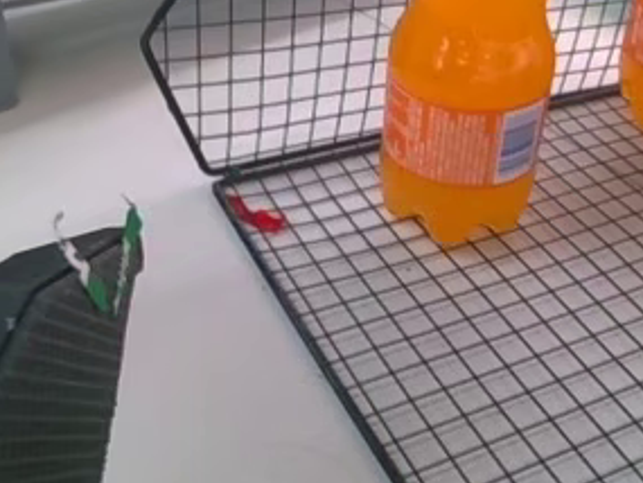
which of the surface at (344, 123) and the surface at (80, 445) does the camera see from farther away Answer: surface at (344, 123)
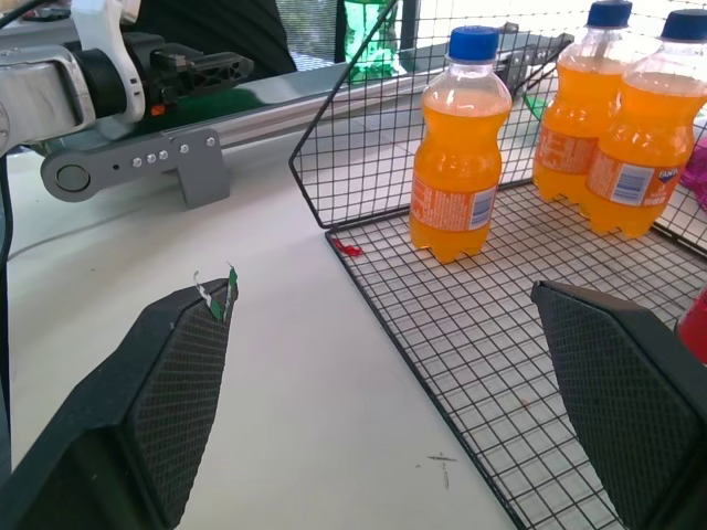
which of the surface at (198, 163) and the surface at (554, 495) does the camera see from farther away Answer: surface at (198, 163)
